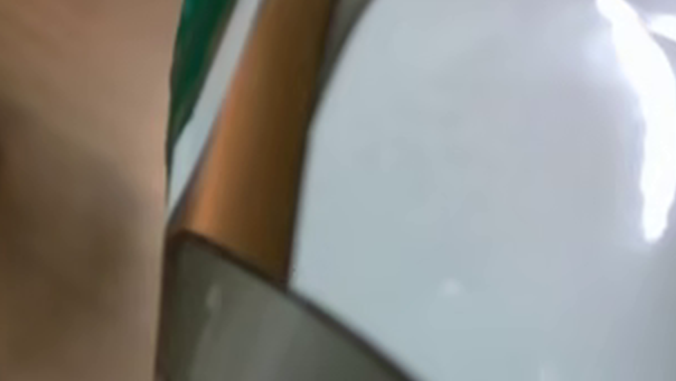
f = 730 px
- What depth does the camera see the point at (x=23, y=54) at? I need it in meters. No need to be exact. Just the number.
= 0.53
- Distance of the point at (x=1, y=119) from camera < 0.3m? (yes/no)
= No
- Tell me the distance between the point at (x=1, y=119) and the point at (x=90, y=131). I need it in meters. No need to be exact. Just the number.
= 0.08
